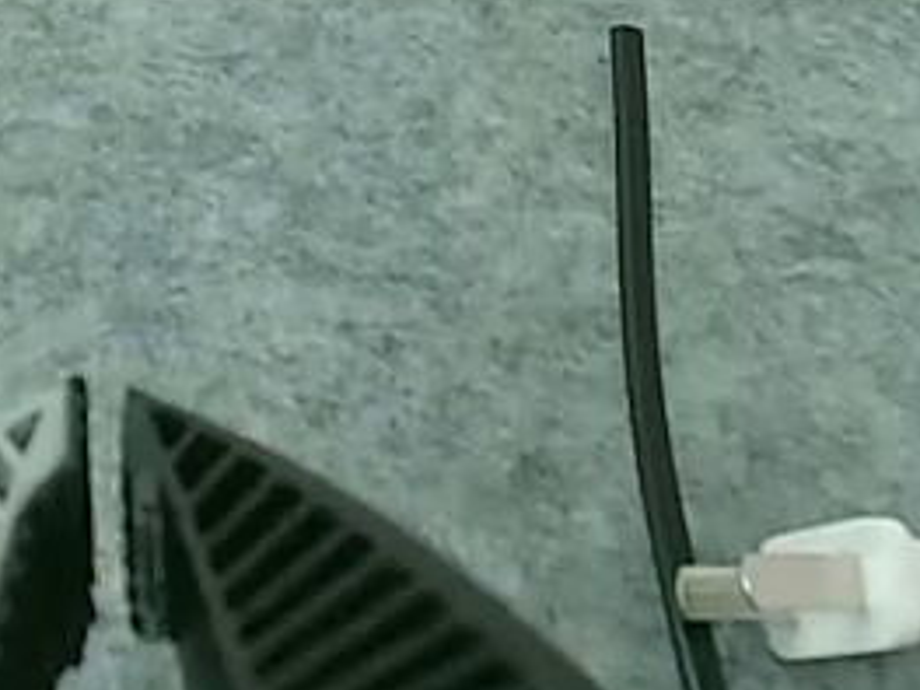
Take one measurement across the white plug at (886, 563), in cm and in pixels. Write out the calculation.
True span ≈ 1.4 cm
Edge pixels: (879, 518), (899, 645)
Span in pixels = sqrt((899 - 879)^2 + (645 - 518)^2) = 129 px
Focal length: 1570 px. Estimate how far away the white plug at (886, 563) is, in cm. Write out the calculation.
Depth = focal length * true span / span in pixels = 1570 * 1.4 / 129 = 17.0 cm
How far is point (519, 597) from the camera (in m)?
0.198
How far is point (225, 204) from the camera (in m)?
0.241
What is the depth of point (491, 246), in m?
0.240
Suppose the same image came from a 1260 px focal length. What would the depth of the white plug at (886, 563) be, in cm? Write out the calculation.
Depth = focal length * true span / span in pixels = 1260 * 1.4 / 129 = 13.7 cm
